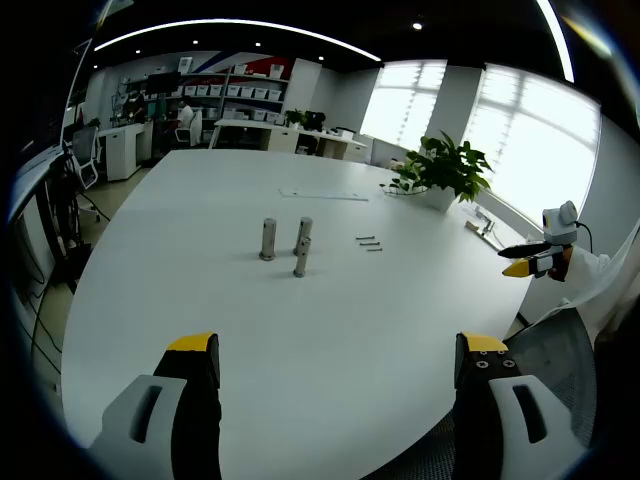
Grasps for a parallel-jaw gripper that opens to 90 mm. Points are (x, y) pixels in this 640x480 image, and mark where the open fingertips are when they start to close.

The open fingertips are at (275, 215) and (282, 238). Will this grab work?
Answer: No

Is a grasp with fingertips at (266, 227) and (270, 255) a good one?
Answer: Yes

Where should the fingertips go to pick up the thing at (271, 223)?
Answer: [[255, 240], [280, 241]]

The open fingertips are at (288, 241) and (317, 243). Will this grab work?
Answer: Yes

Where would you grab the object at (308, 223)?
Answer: [[290, 242], [315, 246]]

